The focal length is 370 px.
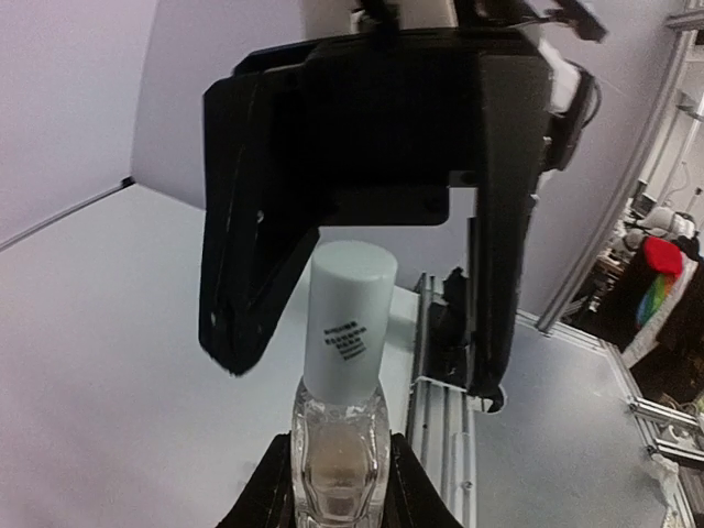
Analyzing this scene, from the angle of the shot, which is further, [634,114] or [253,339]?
[634,114]

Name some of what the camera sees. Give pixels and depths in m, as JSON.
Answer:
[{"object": "white-capped bottle", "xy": [348, 364], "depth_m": 0.069}]

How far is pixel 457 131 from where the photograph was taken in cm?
10.3

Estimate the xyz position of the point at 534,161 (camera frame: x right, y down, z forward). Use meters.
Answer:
(0.044, -0.022, 0.076)

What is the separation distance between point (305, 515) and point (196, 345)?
45.5cm

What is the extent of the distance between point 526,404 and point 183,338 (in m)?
0.540

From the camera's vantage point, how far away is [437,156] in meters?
0.112

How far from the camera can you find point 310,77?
10.1 cm

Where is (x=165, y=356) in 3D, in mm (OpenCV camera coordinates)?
(-227, 128, 432)

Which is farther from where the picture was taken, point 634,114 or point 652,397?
point 652,397

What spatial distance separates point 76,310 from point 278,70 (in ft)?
1.655

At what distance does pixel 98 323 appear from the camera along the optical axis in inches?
17.00

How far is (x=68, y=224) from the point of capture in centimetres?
58.3

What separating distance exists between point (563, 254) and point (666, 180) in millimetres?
2744

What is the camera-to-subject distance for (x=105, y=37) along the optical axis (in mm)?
555

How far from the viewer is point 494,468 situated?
411mm

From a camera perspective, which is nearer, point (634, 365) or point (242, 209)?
point (242, 209)

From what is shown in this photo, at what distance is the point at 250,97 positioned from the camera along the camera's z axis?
0.312 ft
